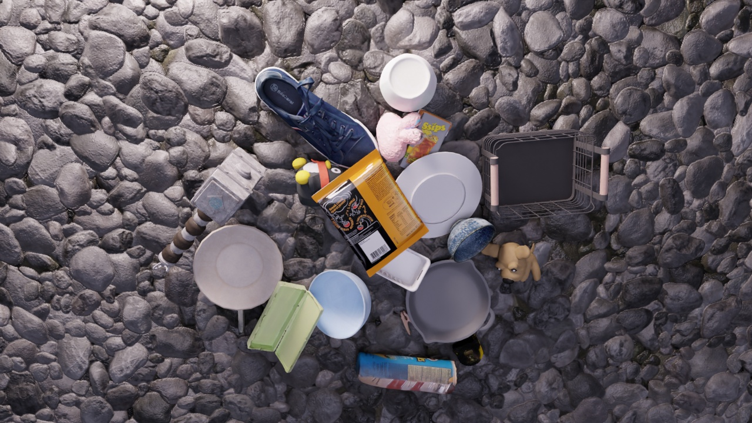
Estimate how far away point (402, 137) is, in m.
1.067
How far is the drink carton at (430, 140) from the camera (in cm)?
112.8
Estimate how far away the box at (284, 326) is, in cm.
119.2
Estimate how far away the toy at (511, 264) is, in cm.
120.2
